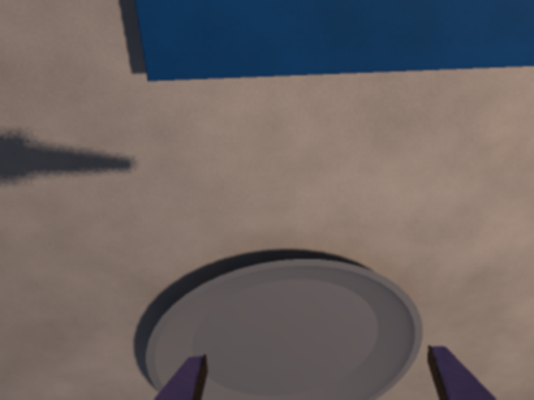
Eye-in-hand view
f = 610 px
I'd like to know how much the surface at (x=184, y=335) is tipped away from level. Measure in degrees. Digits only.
20
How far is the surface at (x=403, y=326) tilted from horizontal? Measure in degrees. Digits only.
25
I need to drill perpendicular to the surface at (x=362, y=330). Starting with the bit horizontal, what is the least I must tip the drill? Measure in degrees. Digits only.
90
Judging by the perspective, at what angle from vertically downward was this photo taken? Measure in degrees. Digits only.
41
